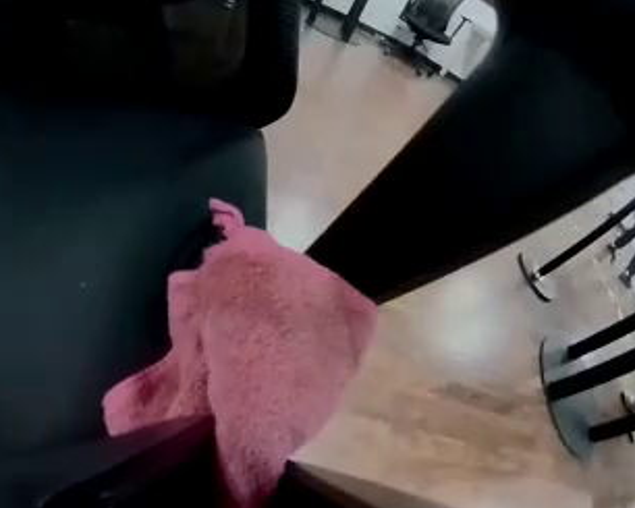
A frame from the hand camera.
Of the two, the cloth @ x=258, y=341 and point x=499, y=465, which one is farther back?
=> point x=499, y=465
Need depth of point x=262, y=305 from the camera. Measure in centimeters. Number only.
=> 11.3
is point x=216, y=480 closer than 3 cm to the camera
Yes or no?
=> No.
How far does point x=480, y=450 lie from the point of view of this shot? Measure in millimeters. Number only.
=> 744
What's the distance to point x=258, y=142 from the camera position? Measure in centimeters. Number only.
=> 26.2
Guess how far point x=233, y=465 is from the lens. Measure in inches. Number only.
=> 3.4
